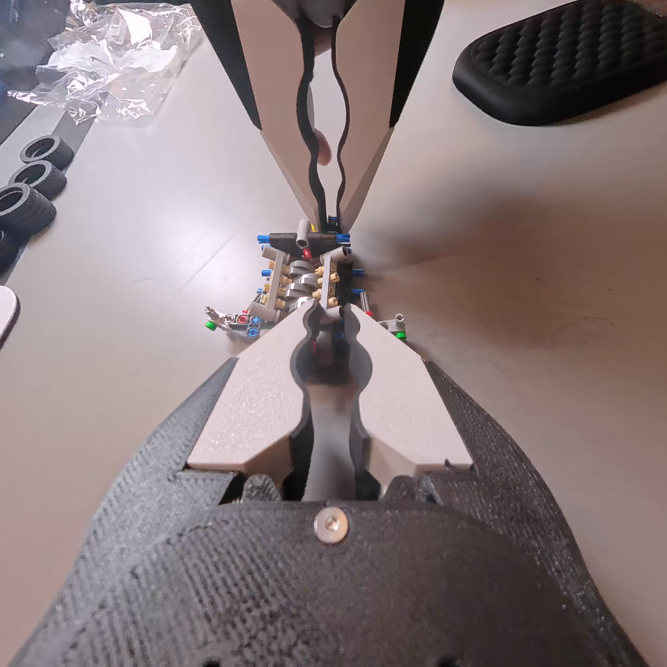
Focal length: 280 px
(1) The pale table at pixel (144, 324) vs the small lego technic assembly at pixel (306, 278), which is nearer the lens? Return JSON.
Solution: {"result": "small lego technic assembly"}
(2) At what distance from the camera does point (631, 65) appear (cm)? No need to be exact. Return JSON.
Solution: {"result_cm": 22}
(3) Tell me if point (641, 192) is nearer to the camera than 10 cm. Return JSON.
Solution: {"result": false}
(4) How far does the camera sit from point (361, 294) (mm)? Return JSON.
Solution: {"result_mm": 178}
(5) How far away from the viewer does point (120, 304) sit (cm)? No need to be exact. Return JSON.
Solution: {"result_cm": 21}
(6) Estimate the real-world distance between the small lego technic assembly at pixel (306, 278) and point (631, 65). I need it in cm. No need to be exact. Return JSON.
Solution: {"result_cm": 32}
